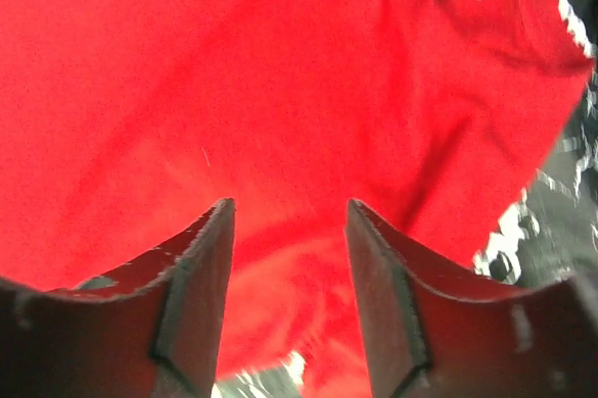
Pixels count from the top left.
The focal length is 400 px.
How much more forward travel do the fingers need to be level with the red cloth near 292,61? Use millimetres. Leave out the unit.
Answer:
146
